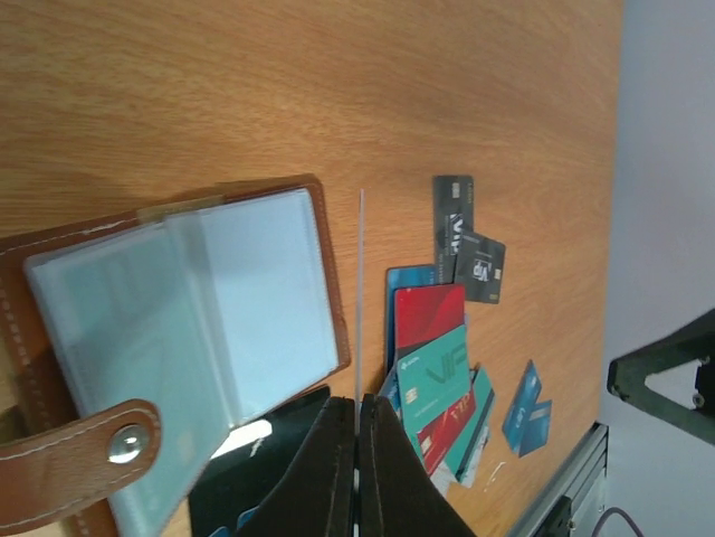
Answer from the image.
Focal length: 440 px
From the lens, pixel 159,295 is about 15.0 cm away.
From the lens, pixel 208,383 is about 17.3 cm away.
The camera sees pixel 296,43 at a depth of 20.9 cm.
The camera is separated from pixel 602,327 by 66.8 cm.
